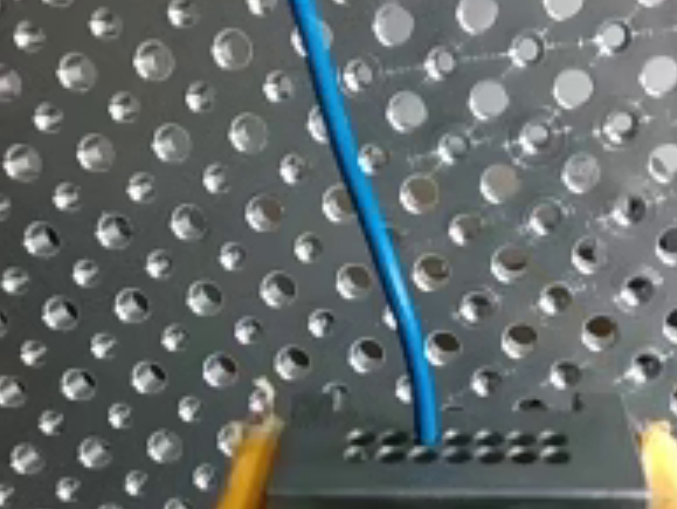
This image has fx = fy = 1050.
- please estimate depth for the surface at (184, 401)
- Roughly 288 millimeters.
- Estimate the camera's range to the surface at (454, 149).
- About 257 millimeters.
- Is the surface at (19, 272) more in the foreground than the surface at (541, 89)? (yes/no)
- no
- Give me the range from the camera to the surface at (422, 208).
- Roughly 261 millimeters.
